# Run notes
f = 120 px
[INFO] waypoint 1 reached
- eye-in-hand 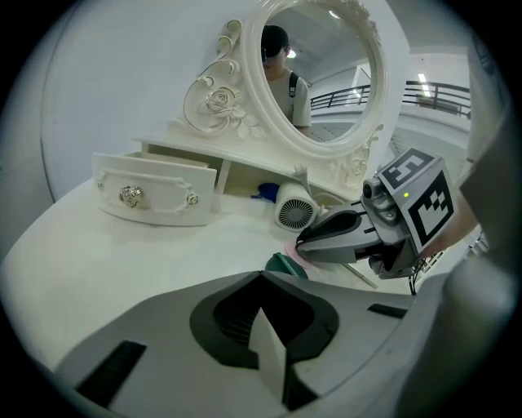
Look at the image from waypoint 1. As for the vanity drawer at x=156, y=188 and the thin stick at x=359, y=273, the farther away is the thin stick.
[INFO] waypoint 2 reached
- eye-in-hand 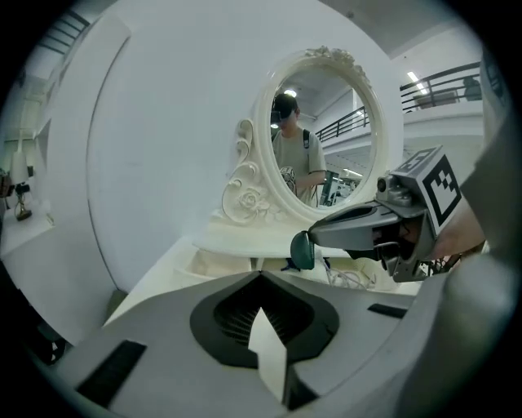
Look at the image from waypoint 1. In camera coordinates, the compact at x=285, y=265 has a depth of 0.136 m.
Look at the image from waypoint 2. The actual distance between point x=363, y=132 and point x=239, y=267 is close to 4.052 m.
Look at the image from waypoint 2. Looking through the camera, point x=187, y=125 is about 0.319 m away.
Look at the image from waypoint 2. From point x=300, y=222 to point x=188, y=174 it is 0.401 m.
